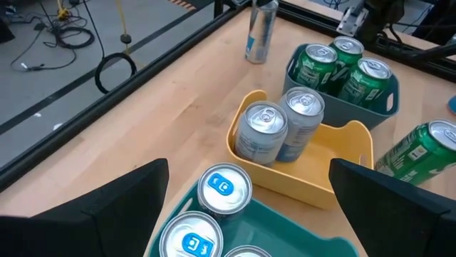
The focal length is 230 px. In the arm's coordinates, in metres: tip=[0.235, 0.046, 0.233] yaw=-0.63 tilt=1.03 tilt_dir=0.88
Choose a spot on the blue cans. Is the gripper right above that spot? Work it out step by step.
Blue cans: pixel (224, 189)
Going straight down, the gripper lands: below the picture
Error right in the picture ≈ -0.005 m
Error up in the picture ≈ 0.039 m
Picture right, in the arm's axes = (cos(yaw), sin(yaw)) = (cos(-0.63), sin(-0.63)) = (0.808, -0.589)
Picture up, in the arm's axes = (-sin(yaw), cos(yaw)) = (0.589, 0.808)
Move = error right · picture right + error up · picture up = -0.005 · (0.808, -0.589) + 0.039 · (0.589, 0.808) = (0.019, 0.034) m
Goal = tip + move = (0.235, 0.046) + (0.019, 0.034) = (0.254, 0.080) m
Distance to move = √(0.019² + 0.034²) = 0.039 m
Lined up (within 0.02 m)? 0.039 ≥ 0.02, so no
